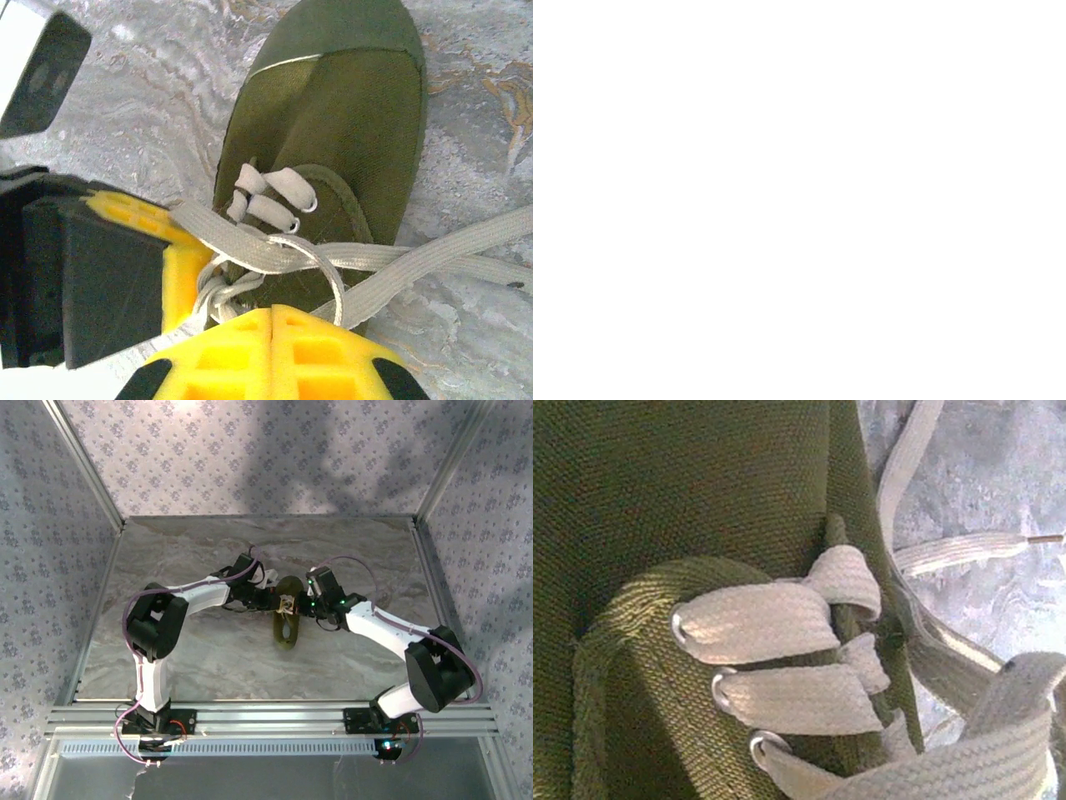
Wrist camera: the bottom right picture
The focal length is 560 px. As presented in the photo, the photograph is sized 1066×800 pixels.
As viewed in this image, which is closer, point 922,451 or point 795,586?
point 795,586

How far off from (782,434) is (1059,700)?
2.72 inches

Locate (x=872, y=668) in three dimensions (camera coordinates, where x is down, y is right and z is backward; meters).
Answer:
(0.011, 0.012, -0.091)

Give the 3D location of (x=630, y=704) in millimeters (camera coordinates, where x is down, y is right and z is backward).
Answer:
(17, -28, -89)

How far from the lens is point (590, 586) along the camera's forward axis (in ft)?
0.29

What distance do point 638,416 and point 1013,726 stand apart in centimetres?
7.6

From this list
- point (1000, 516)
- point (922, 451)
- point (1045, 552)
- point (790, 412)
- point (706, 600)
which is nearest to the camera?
point (706, 600)

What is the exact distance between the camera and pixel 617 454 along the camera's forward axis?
9.3 cm

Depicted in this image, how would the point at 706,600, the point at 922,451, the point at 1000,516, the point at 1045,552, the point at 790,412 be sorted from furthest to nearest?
the point at 1045,552, the point at 1000,516, the point at 922,451, the point at 790,412, the point at 706,600

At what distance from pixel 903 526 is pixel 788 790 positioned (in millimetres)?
135

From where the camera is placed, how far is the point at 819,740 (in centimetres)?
8.9

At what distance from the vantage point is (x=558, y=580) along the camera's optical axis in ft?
0.28

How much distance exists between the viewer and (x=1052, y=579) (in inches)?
12.09

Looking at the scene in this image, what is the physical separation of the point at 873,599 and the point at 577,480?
53 mm

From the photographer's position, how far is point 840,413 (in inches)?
4.73

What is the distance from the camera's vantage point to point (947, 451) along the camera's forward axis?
0.737 ft

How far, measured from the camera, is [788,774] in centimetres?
8.7

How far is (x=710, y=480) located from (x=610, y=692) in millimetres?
40

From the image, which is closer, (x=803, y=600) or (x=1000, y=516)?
(x=803, y=600)

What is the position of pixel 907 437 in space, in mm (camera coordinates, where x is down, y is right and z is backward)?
(-58, 38, -205)

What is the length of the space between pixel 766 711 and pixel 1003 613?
20.8cm

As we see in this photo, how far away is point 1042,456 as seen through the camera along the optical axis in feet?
0.95

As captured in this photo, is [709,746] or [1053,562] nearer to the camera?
[709,746]
